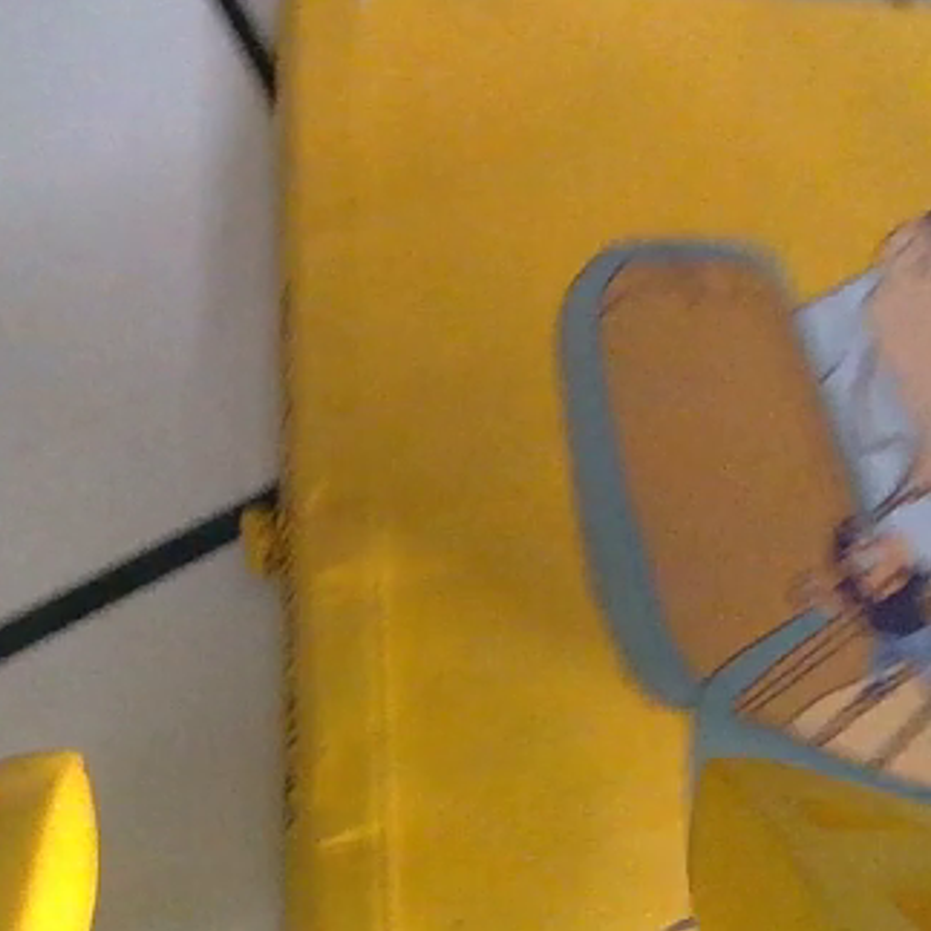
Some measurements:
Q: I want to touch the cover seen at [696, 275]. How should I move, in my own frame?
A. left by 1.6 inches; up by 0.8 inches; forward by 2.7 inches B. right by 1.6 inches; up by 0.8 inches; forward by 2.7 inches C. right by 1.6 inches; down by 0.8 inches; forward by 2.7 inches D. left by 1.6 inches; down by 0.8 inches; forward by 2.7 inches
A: B.
